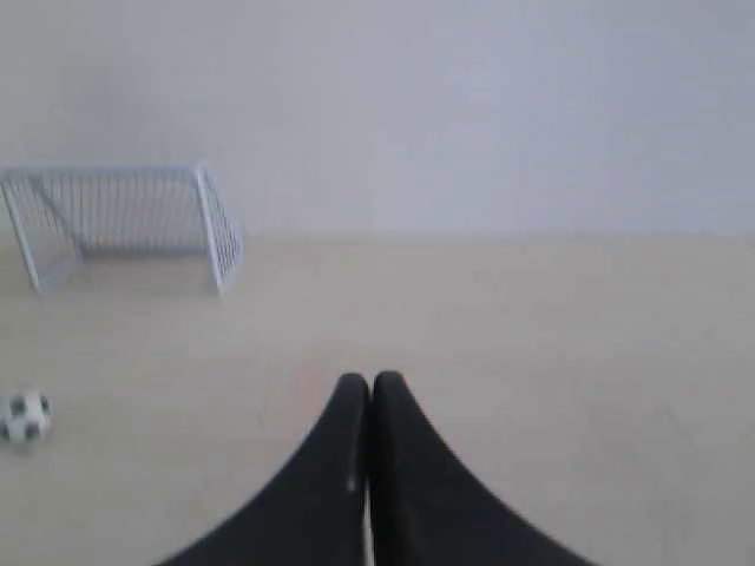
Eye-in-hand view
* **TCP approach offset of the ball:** 26.2 cm
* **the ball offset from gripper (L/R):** Left by 25.3 cm
